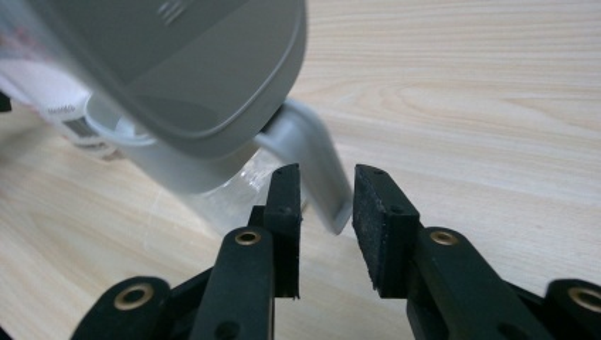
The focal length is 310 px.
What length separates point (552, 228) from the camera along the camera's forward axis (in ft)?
0.490

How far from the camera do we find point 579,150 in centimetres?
16.8

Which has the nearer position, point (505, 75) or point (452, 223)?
point (452, 223)

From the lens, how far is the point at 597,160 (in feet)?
0.531

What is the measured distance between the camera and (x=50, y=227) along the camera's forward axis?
258 mm

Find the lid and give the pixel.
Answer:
[192, 64]

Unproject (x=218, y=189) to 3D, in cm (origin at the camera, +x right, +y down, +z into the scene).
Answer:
(-6.0, 1.4, 22.7)

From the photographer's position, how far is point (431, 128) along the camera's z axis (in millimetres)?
204

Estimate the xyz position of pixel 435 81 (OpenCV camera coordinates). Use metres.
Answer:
(0.101, -0.065, 0.228)

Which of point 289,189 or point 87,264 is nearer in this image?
point 289,189

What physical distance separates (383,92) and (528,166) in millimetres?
108

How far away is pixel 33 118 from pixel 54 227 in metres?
0.223

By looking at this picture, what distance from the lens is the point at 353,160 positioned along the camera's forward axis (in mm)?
208

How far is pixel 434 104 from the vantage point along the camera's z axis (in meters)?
0.216

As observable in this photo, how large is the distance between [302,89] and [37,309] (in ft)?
0.832

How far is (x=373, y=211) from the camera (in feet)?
0.270

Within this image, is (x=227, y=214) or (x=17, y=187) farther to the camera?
(x=17, y=187)

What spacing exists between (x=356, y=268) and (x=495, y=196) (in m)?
0.085
